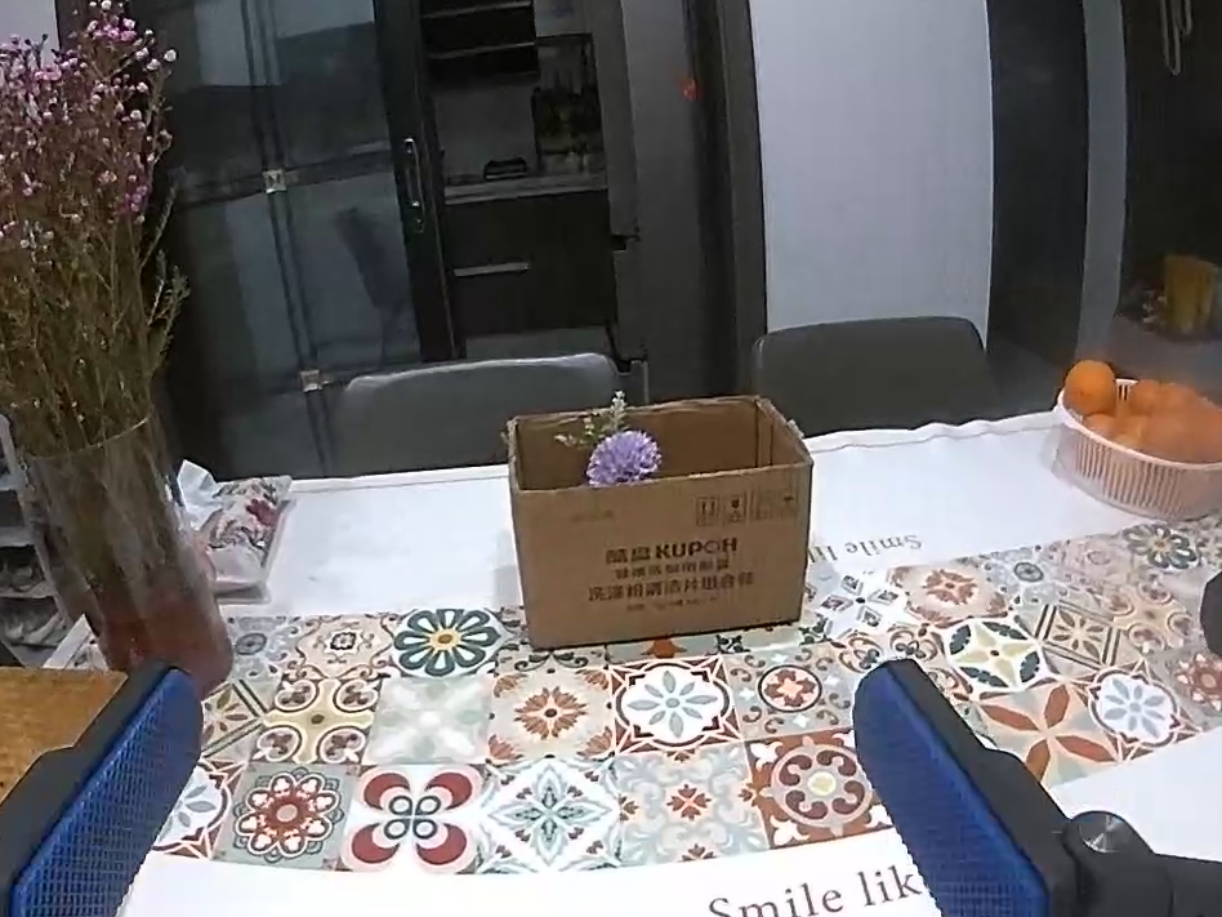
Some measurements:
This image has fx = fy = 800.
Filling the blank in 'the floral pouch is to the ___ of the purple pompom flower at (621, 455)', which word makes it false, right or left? Right
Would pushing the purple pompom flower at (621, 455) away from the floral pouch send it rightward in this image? Yes
